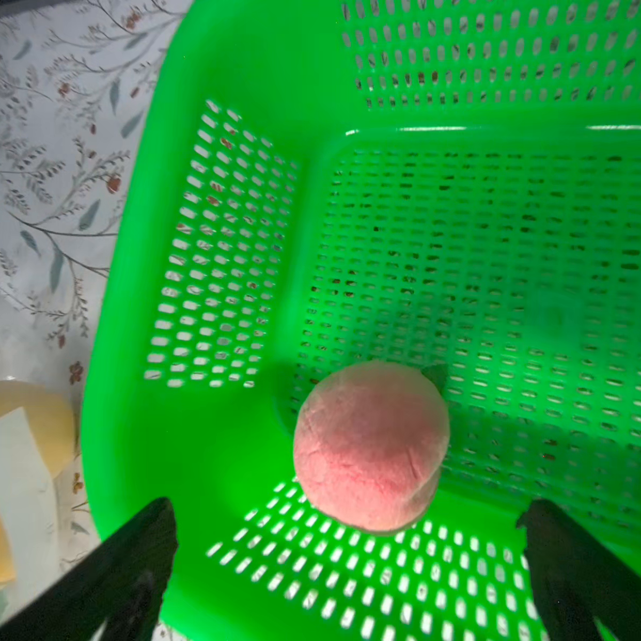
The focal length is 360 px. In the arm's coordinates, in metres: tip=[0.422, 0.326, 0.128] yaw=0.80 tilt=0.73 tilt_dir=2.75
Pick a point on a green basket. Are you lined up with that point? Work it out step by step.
Green basket: pixel (528, 201)
Going straight down, the gripper lands at: (387, 488)
Offset right in the picture: about 0.063 m
Offset up in the picture: about 0.126 m
Picture right, in the arm's axes = (cos(yaw), sin(yaw)) = (cos(0.80), sin(0.80)) = (0.697, 0.717)
Picture up, in the arm's axes = (-sin(yaw), cos(yaw)) = (-0.717, 0.697)
Move = offset right * picture right + offset up * picture up = 0.063 * (0.697, 0.717) + 0.126 * (-0.717, 0.697) = (-0.046, 0.133) m
Goal = tip + move = (0.422, 0.326) + (-0.046, 0.133) = (0.376, 0.459) m
Length of the move = sqrt((-0.046)^2 + 0.133^2) = 0.141 m
Lined up (within 0.02 m)? 0.141 >= 0.02, so no
